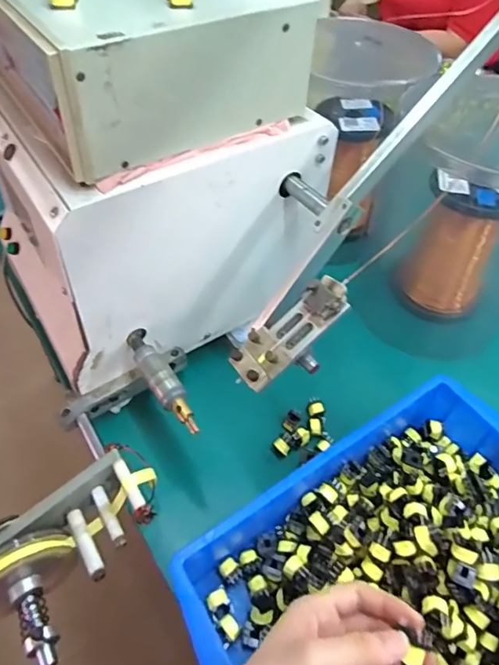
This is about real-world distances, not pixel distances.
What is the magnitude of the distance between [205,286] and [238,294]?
0.188ft

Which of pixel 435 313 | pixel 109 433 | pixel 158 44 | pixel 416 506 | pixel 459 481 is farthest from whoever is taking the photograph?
pixel 435 313

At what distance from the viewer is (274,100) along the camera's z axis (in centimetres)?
45.7

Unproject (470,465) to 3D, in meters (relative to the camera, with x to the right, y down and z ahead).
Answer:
(0.232, 0.136, 0.545)

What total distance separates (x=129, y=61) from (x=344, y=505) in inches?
17.17

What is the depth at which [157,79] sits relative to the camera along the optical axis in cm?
37.6

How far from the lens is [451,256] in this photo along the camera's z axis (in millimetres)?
671

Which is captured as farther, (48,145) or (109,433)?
(109,433)

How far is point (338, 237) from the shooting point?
19.18 inches

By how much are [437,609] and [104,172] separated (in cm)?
44.2

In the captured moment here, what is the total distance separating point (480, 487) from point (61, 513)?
0.411 meters

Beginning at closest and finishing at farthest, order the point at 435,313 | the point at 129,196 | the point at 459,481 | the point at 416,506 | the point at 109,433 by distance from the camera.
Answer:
the point at 129,196 → the point at 416,506 → the point at 459,481 → the point at 109,433 → the point at 435,313

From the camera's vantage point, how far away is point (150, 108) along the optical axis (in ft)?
1.281

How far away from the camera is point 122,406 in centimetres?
61.4

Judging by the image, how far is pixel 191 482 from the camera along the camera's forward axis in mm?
580

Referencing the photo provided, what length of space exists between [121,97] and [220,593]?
0.443 m

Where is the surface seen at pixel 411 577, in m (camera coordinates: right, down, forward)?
(0.133, 0.199, 0.435)

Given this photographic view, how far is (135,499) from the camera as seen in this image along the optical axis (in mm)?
487

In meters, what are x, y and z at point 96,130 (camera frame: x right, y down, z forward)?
(-0.123, -0.162, 0.373)

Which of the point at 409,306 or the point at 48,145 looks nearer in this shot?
the point at 48,145

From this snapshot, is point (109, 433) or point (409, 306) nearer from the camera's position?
point (109, 433)

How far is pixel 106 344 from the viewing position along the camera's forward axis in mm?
533

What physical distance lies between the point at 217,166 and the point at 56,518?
37.8 centimetres
